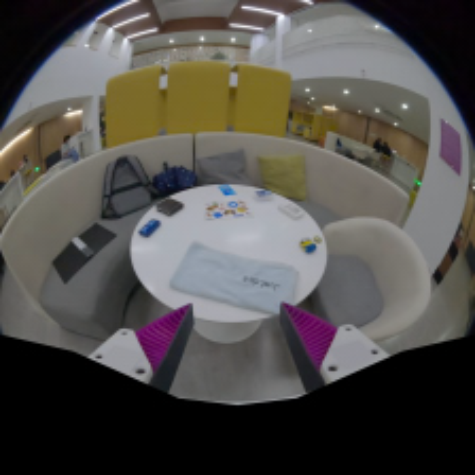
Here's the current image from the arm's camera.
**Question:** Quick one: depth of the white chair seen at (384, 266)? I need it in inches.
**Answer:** 31 in

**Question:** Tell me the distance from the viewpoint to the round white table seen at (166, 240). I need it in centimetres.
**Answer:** 68 cm

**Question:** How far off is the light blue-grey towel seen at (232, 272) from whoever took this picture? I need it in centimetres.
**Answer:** 58 cm

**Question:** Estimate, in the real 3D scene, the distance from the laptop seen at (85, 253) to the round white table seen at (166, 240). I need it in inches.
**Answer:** 27 in

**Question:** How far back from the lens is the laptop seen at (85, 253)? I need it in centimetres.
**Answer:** 84 cm

